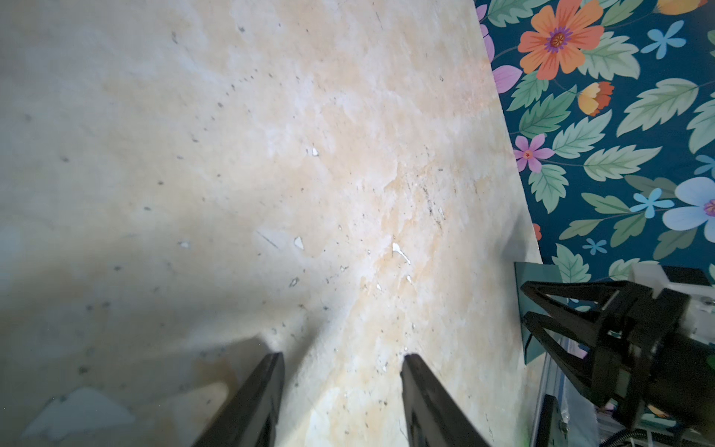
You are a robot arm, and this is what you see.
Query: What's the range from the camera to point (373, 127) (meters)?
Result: About 0.153 meters
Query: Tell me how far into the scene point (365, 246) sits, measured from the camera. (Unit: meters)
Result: About 0.134 meters
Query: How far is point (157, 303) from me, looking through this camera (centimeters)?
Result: About 7.4 centimeters
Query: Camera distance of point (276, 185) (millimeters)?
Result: About 104 millimeters
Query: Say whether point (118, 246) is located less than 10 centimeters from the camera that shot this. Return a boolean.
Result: True
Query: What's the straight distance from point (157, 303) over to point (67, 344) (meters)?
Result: About 0.019 meters
